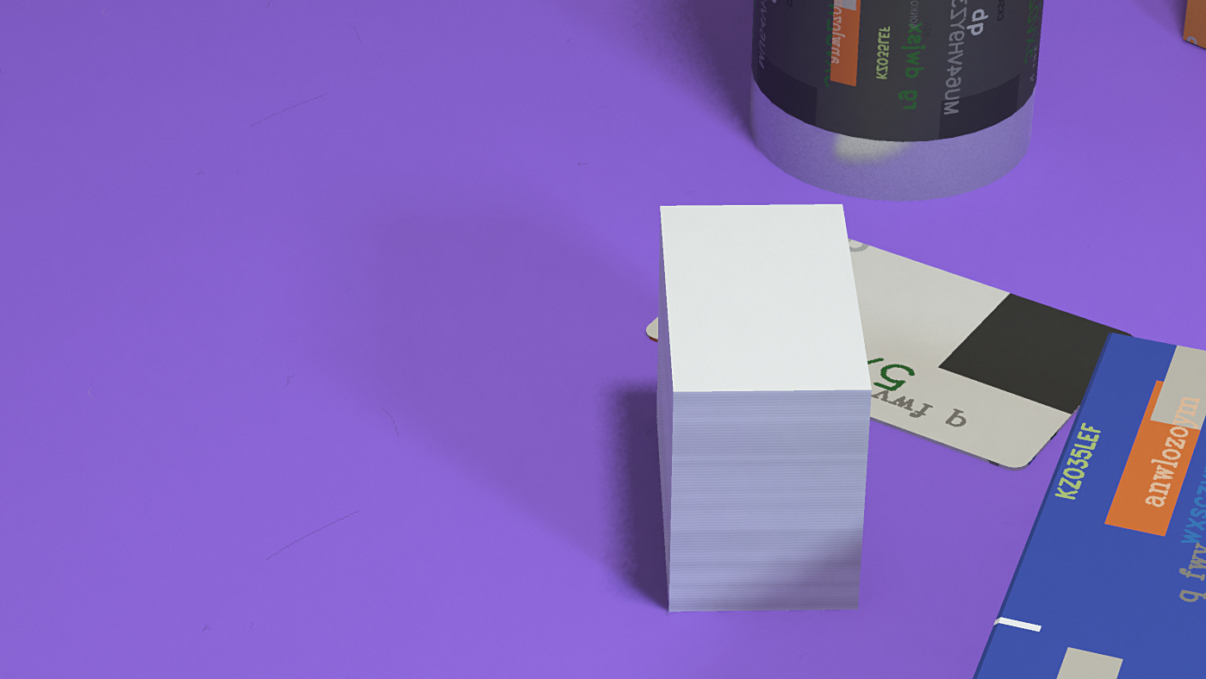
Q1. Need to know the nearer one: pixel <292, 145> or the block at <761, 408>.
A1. The block at <761, 408>.

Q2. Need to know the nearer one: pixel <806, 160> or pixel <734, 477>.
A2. Pixel <734, 477>.

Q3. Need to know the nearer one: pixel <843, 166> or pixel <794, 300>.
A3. Pixel <794, 300>.

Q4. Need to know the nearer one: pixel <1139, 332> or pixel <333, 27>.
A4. Pixel <1139, 332>.

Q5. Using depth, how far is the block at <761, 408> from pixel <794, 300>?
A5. About 29 mm.

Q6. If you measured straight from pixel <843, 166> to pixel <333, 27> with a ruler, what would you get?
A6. About 137 mm.

